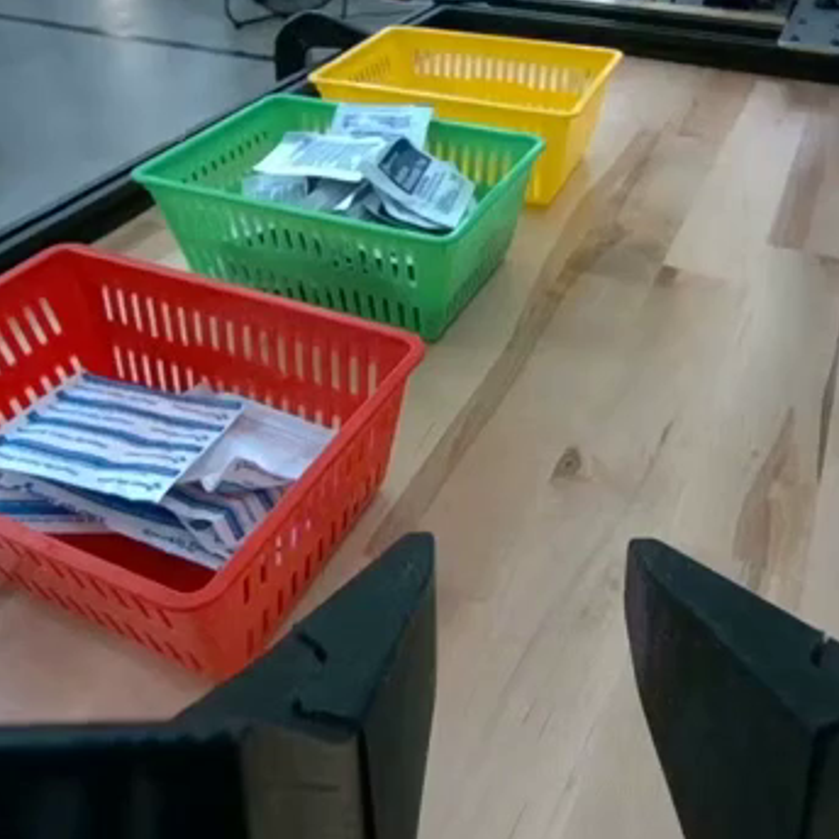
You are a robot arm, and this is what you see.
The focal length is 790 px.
If I want the fingers aimed exactly at the green basket at (396, 276), how do I shift them without going forward?

Left by 38 millimeters; up by 6 millimeters

How far left or right of the fingertips is the red basket at (98, 313)?

Left by 148 millimeters

Along the gripper's pointing direction, how far is the fingertip plane from the red basket at (98, 313)?

194 millimeters

